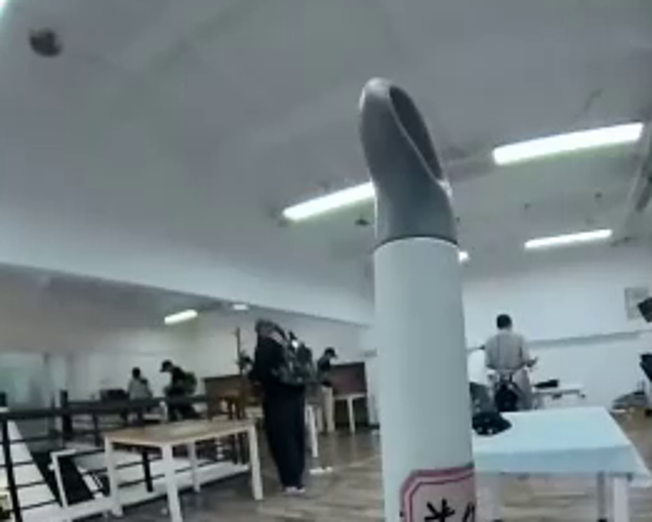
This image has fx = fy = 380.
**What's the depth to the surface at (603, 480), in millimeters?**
approx. 1622 mm

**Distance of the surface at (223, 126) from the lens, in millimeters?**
approx. 3861 mm

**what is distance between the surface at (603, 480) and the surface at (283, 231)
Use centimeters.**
approx. 483.8 cm

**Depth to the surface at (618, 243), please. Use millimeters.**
approx. 4976 mm

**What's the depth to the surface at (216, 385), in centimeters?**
approx. 612.9 cm

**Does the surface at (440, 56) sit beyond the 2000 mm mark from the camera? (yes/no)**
yes

